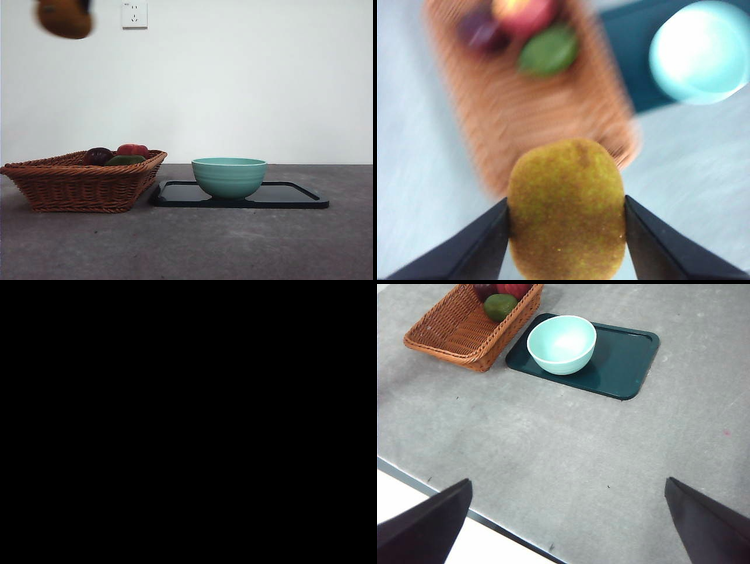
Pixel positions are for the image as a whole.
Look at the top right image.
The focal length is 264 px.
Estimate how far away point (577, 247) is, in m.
0.11
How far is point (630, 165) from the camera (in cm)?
37.1
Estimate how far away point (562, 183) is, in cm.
11.0
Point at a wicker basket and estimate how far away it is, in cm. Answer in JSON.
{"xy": [534, 110], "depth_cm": 36.9}
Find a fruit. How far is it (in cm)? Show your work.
Position in the image: (565, 209)
Opposite edges: (510, 211), (624, 208)
Size in pixels = √((624 − 510)² + (211 − 208)²) = 114 px
True size ≈ 4.9 cm
Depth = focal length × true size ÷ size in pixels = 264 × 4.9 ÷ 114 = 11.3 cm
